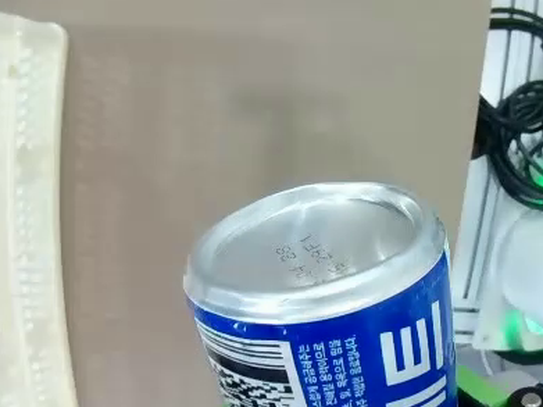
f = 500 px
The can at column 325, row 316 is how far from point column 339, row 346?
approx. 0.3 inches
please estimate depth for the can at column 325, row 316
approx. 3.3 inches
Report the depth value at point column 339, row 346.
approx. 3.4 inches
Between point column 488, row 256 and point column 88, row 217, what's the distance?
approx. 15.6 inches
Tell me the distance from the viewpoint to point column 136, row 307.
approx. 16.6 inches
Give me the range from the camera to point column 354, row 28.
approx. 15.1 inches
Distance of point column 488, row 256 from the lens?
approx. 19.6 inches
